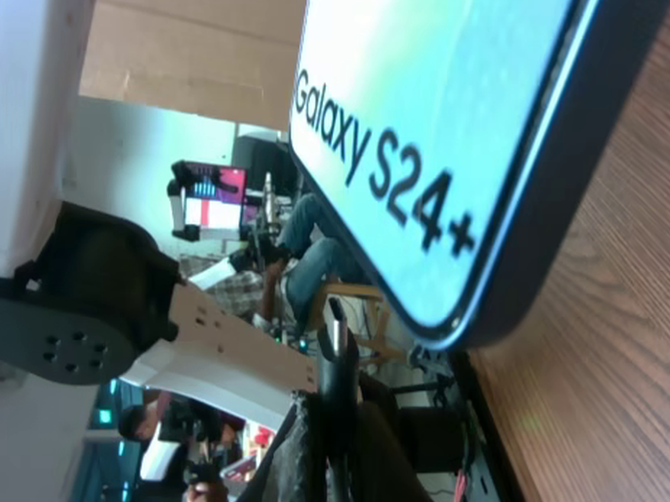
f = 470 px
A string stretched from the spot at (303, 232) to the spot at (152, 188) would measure 1.88 m.
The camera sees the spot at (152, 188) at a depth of 3.40 m.
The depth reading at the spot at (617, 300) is 0.33 m.
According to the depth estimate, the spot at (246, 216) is 2.44 m from the camera.
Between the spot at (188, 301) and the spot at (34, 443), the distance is 3.41 m.
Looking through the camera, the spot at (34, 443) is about 2.97 m away.
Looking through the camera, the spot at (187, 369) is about 0.30 m away.
